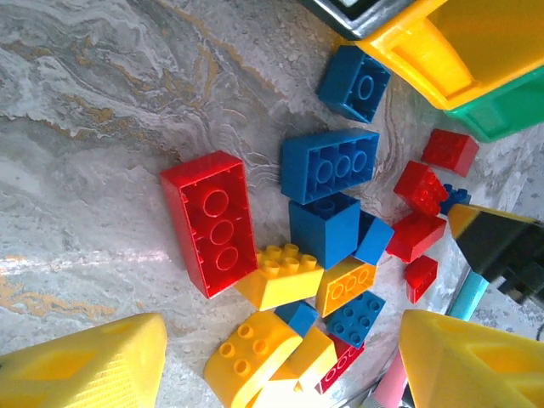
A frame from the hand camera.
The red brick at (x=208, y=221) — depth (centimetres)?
15.1 cm.
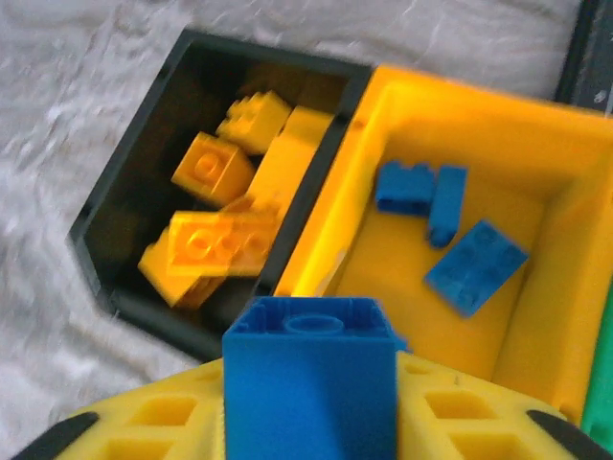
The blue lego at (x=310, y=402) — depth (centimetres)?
6.5 cm.
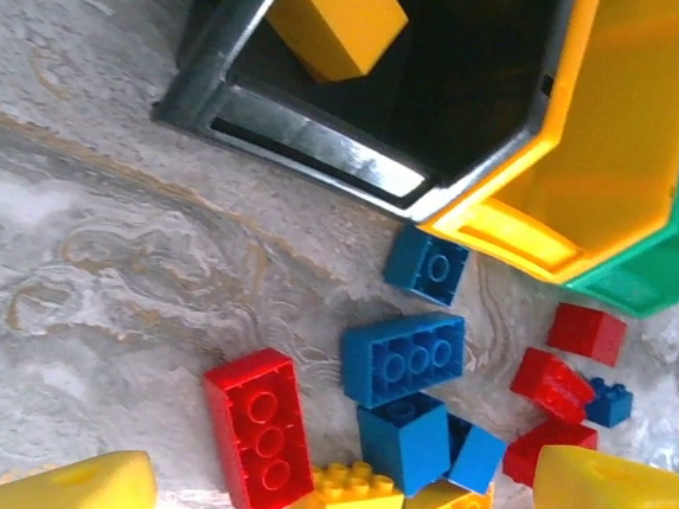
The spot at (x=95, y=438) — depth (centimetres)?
19.6 cm.
